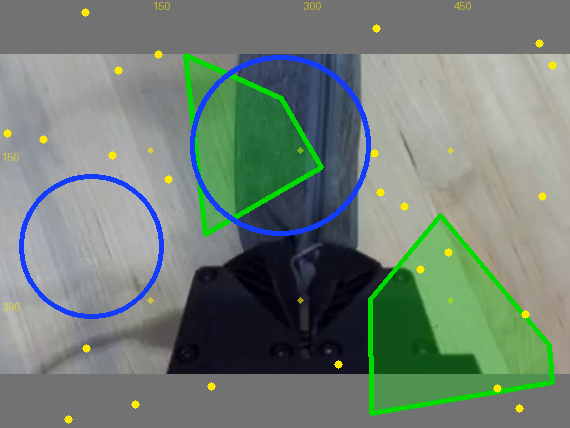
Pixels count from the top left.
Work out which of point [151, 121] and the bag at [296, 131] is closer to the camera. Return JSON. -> {"estimate": "bag at [296, 131]"}
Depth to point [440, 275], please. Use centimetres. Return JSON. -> {"estimate_cm": 26.8}
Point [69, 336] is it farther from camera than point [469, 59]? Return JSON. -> {"estimate": false}
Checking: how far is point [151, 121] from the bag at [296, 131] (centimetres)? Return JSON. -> {"estimate_cm": 11.3}
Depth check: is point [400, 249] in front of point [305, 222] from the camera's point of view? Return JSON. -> {"estimate": false}
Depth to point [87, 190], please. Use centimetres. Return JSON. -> {"estimate_cm": 24.6}
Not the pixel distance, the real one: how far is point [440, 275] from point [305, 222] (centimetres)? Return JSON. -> {"estimate_cm": 13.0}
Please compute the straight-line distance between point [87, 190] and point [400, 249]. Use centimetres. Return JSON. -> {"estimate_cm": 21.2}
